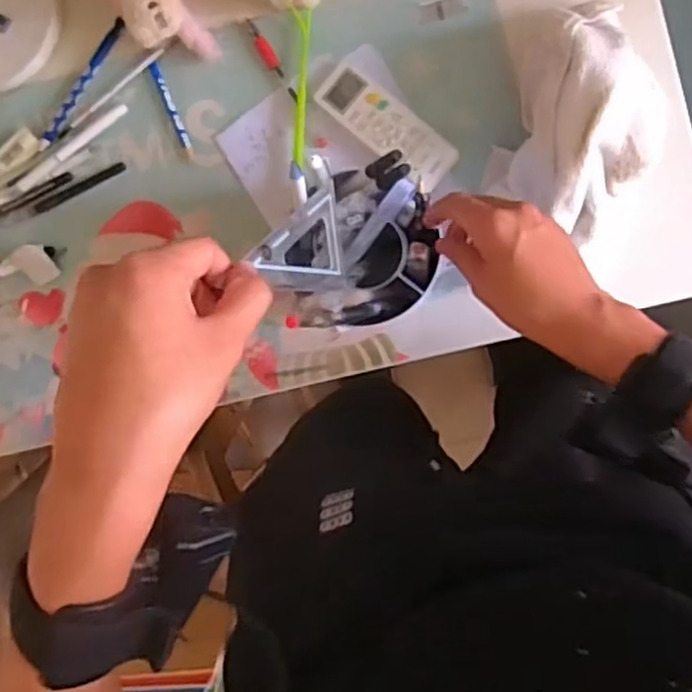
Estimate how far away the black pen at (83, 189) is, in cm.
67.7
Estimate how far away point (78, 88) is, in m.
0.669
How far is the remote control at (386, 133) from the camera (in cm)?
63.5
